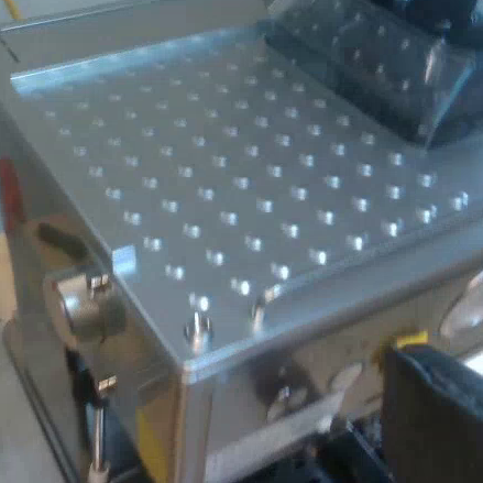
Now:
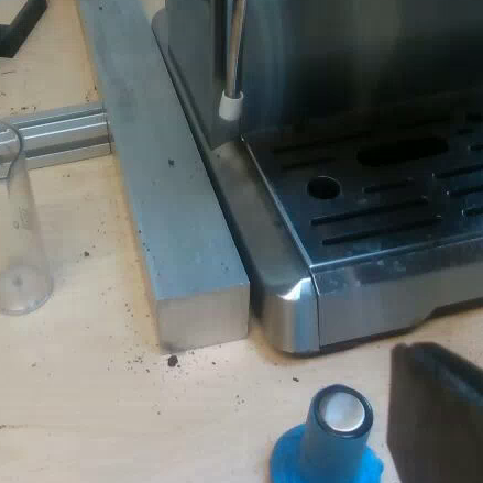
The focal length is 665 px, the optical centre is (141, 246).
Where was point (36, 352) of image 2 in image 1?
out of view
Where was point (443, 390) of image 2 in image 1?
on the gripper
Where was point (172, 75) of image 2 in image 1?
[32, 402]
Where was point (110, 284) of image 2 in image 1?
out of view
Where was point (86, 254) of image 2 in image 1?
out of view
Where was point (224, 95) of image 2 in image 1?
[92, 470]
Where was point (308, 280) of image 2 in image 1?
out of view
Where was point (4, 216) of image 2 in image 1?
out of view
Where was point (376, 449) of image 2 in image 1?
out of view
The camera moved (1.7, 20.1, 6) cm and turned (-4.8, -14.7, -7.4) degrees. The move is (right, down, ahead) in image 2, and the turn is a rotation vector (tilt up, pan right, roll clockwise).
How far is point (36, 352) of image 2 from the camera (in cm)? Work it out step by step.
In image 1: out of view, so can't triangulate
Depth by eye ≈ 38.9 cm
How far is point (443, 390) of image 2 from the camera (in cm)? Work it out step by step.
In image 1: it moves with the camera, so can't triangulate
Depth by eye ≈ 9.8 cm
